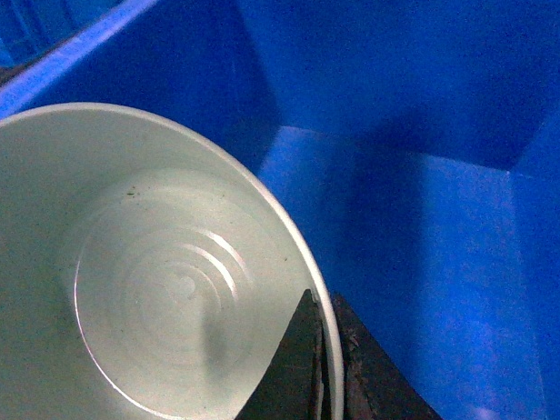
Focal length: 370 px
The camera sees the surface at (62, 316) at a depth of 4.9 inches.
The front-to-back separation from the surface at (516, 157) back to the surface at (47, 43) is 7.1 inches.
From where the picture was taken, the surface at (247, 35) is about 14.4 inches away.
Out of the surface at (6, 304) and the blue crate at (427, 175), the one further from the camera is the blue crate at (427, 175).
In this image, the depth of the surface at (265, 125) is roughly 17.0 inches.
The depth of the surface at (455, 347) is 10.8 inches.
